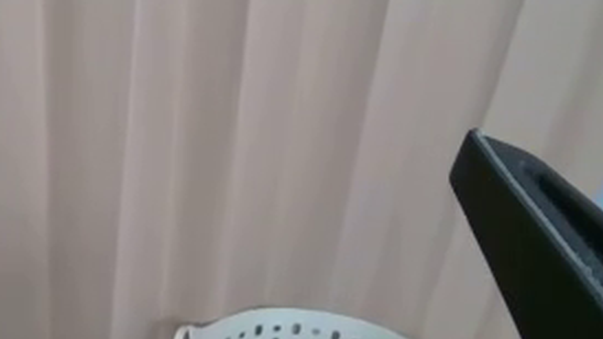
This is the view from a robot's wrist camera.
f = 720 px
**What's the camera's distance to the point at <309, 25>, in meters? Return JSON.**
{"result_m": 0.990}

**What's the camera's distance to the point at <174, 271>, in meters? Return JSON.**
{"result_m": 1.207}

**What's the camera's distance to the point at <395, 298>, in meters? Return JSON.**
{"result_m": 1.334}

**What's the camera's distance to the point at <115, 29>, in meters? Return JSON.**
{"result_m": 0.910}

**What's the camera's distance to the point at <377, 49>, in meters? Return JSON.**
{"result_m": 1.037}

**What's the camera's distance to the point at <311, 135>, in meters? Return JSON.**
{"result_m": 1.098}

